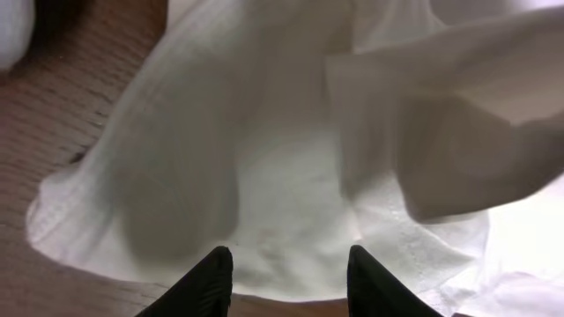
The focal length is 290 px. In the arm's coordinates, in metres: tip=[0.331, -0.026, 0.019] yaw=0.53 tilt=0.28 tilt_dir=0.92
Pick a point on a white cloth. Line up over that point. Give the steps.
White cloth: pixel (270, 153)
Where the gripper would land: (265, 216)
Offset right in the image ~ 0.003 m
Offset up in the image ~ 0.028 m
Image right, in the arm's axes = (cos(yaw), sin(yaw)) = (cos(0.53), sin(0.53)) = (0.863, 0.506)
Image up, in the arm's axes = (-sin(yaw), cos(yaw)) = (-0.506, 0.863)
Move = offset right * image right + offset up * image up = 0.003 * (0.863, 0.506) + 0.028 * (-0.506, 0.863) = (-0.012, 0.026) m
Target = tip + move = (0.331, -0.026) + (-0.012, 0.026) = (0.319, 0.000) m
Length of the move = sqrt((-0.012)**2 + 0.026**2) = 0.029 m
Lined up already (within 0.02 m)? 0.029 >= 0.02, so no
